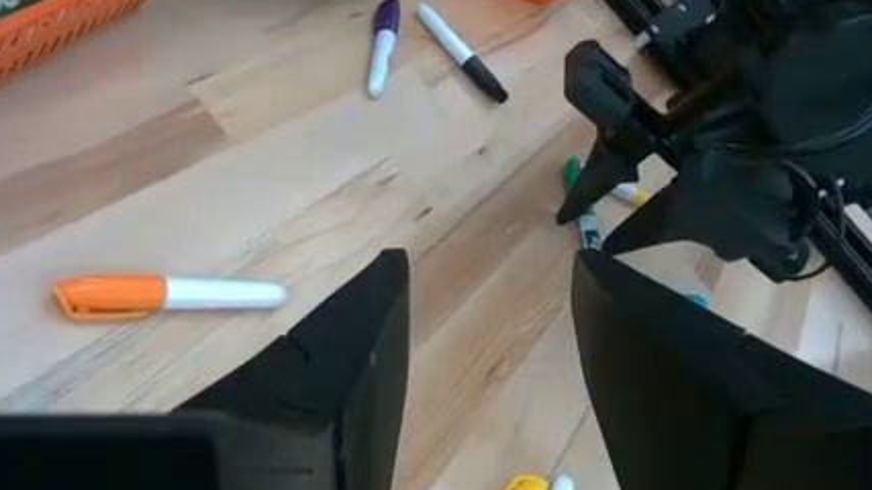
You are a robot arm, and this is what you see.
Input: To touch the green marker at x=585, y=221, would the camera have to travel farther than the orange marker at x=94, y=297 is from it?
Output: Yes
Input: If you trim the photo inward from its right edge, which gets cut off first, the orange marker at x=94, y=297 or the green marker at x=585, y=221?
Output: The green marker
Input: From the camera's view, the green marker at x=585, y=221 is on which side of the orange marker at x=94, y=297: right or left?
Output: Right
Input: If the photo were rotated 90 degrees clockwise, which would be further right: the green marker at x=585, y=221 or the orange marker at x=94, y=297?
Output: The green marker
